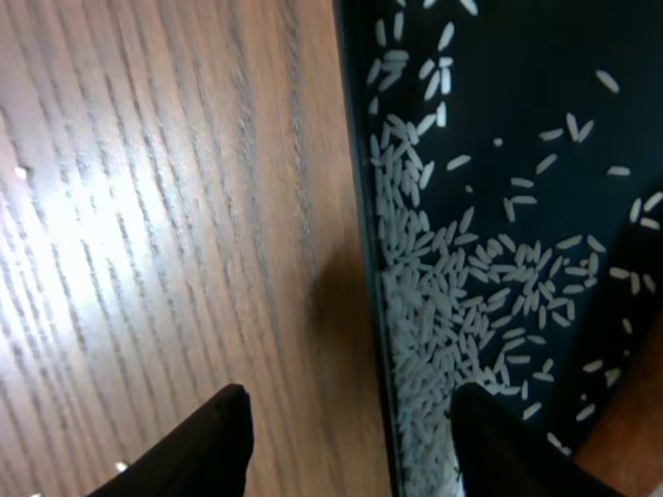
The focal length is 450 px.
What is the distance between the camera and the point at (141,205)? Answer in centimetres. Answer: 12.2cm
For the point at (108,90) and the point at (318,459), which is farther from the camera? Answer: The point at (318,459)
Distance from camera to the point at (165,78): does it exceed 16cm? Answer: No
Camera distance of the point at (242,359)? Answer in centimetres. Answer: 13.4cm
